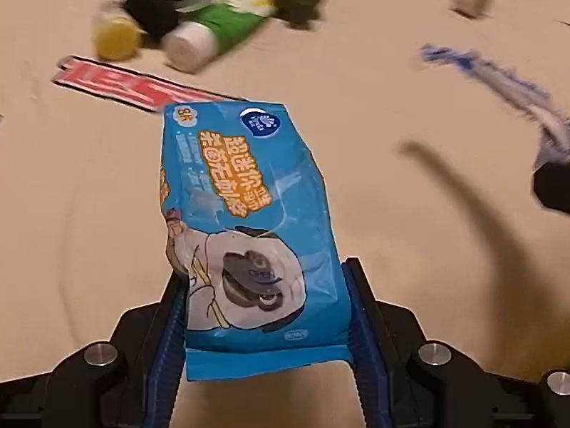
Were the two exactly the same model, which would appear bigger in this gripper's view, the blue wet-wipe packet @ (251, 241) or the red logo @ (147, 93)? Answer: The blue wet-wipe packet
If a background remover erased everything farther away than the nearer of the red logo and the blue wet-wipe packet @ (251, 241), would the red logo be erased? Answer: Yes
Sweeping a ruler's edge top-to-bottom across the picture, which object does it meet first, the red logo or the blue wet-wipe packet @ (251, 241)? Answer: The red logo
If a cloth were dragged sideways across the view toward the left, which would be the final one it met, the red logo or the blue wet-wipe packet @ (251, 241)? Answer: The red logo
Looking at a transparency of this image from its reverse side, is the red logo to the right or left? Answer: Right
